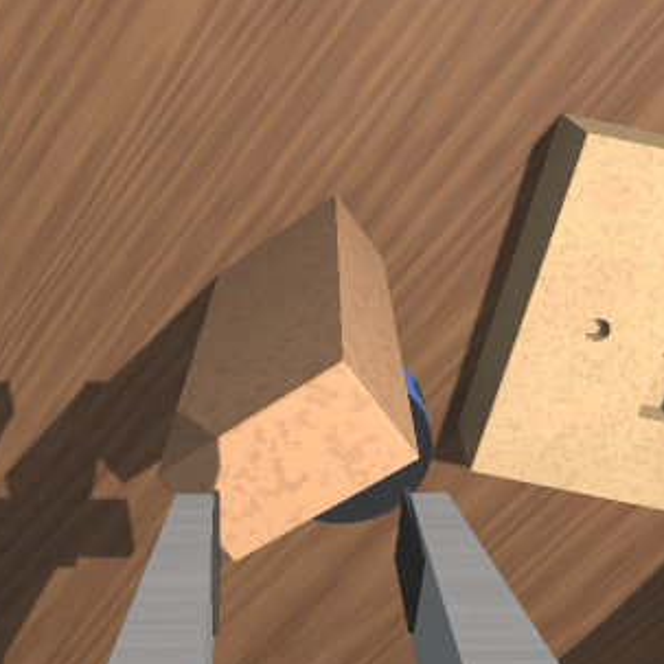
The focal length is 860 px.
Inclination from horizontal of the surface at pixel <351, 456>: 0°
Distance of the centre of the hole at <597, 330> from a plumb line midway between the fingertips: 135 millimetres
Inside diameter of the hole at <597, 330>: 10 millimetres
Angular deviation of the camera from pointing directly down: 25°
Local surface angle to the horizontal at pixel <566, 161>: 89°
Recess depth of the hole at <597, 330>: 8 millimetres
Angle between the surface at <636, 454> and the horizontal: 0°
